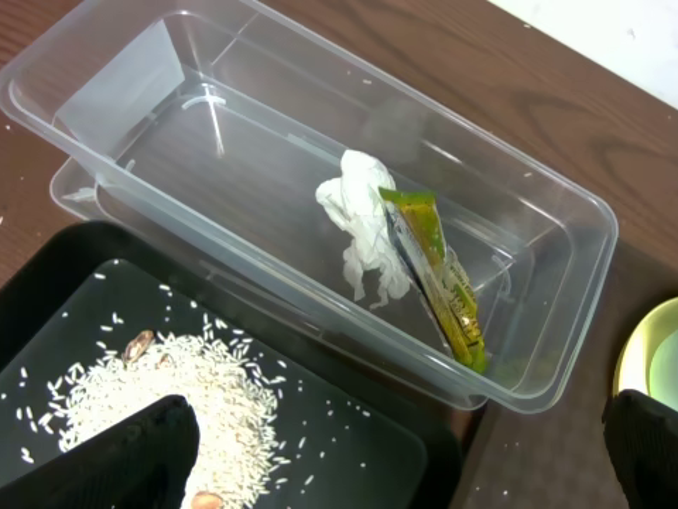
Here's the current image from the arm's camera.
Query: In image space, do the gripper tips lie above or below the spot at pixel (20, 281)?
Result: Below.
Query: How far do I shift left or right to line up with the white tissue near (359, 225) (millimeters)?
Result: left: 25
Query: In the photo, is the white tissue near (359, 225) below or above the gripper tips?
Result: Above.
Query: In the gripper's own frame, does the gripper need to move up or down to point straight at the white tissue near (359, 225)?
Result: down
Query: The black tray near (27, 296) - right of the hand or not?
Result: No.
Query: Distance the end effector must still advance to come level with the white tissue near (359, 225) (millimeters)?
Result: 213
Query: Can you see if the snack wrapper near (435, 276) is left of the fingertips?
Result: No.
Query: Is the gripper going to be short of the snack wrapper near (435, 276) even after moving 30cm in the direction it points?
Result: No.
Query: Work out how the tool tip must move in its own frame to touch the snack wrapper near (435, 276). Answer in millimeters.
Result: right: 25; down: 71; forward: 191
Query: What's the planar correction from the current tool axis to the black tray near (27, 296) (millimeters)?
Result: left: 219; down: 68
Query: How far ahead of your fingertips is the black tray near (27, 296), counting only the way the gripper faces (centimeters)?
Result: 16.0
